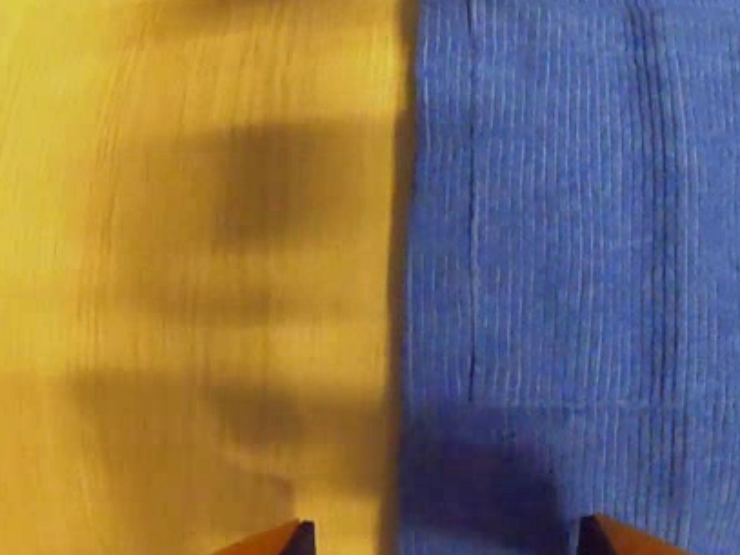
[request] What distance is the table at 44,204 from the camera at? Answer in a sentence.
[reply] The distance between the camera and the table at 44,204 comes out to 199 millimeters.
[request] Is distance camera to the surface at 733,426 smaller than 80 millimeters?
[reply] No.
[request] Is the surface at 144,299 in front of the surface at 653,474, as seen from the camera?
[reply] No.
